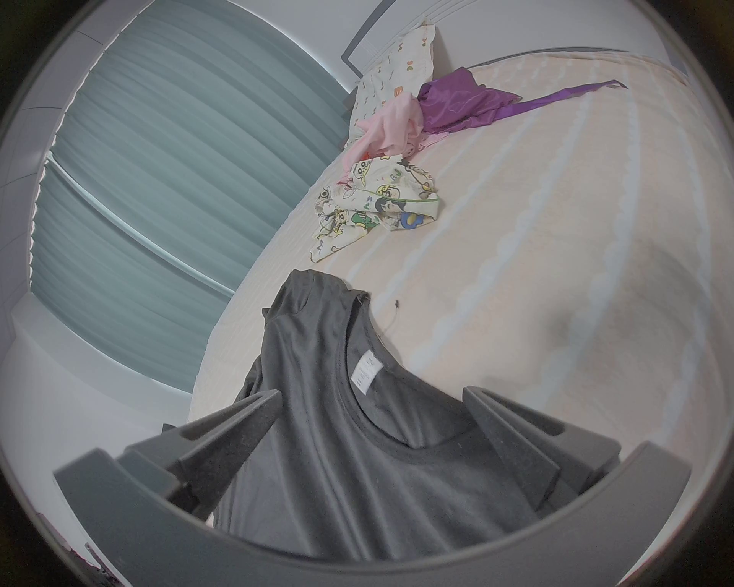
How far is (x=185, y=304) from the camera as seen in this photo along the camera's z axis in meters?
1.321

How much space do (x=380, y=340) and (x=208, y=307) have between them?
1.853 meters

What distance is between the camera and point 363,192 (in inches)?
10.03

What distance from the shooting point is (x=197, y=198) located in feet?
3.422

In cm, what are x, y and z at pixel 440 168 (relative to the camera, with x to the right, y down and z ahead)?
(11.2, -18.8, 25.7)

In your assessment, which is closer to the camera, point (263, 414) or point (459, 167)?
point (263, 414)

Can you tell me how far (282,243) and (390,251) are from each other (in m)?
0.641

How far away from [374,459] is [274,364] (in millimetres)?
202

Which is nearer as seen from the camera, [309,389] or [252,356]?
[309,389]

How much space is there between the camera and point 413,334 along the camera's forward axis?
0.161 m

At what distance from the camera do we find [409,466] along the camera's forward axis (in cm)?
10.4

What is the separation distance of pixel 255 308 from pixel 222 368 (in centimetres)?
24.3

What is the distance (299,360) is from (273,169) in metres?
1.470

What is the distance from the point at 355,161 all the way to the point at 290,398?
380 millimetres

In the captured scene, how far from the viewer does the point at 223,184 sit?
3.559 ft

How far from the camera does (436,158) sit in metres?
0.281

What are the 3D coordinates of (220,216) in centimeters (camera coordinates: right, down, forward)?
(-105.6, -56.1, 117.3)

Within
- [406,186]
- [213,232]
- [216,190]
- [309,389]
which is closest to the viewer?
[309,389]

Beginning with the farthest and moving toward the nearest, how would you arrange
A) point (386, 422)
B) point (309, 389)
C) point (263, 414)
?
point (309, 389), point (386, 422), point (263, 414)

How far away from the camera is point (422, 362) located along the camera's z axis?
143mm

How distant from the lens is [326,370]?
197 mm

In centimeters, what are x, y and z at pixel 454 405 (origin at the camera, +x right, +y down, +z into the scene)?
(5.6, 7.2, 11.0)
